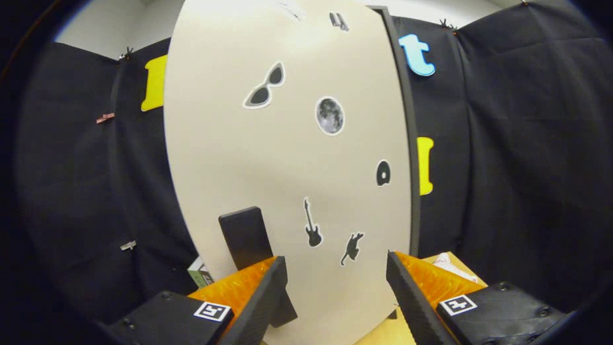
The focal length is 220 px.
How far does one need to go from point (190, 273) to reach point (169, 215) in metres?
0.453

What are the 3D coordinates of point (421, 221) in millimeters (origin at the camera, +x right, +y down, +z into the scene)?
(610, 311, 1030)

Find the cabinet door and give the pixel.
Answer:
(288, 139)

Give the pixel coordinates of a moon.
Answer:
[330,115]

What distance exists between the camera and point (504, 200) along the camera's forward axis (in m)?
0.727

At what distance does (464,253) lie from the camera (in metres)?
1.007

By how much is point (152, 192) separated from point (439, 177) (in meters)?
1.428

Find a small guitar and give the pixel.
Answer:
(311, 228)

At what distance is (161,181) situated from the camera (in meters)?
0.833

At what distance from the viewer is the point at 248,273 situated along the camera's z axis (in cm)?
12.2

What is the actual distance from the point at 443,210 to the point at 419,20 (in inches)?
50.95

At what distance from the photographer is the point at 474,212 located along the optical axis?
943 mm

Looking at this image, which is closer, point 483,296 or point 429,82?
point 483,296

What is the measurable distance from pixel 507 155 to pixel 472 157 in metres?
0.248

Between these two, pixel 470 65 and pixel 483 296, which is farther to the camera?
pixel 470 65

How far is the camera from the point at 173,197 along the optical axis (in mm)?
848

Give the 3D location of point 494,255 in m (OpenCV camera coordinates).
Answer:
(0.990, 0.541, 0.760)

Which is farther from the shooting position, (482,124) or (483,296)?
(482,124)

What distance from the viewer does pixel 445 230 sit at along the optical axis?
1.045 m

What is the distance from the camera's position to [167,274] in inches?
33.84

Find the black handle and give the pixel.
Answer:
(246,237)
